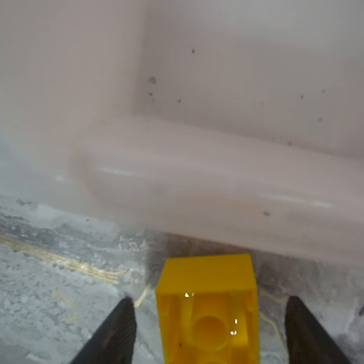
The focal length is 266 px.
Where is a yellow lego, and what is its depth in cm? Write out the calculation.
Pixel: (208, 339)
Edges: (160, 333), (258, 328)
Apparent size = sqrt((258 - 160)^2 + (333 - 328)^2) = 98 px
Actual size ≈ 3.1 cm
Distance = focal length * actual size / apparent size = 266 * 3.1 / 98 = 8.4 cm
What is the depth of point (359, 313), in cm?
10.7
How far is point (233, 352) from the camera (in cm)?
8.8
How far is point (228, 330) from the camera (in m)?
0.086
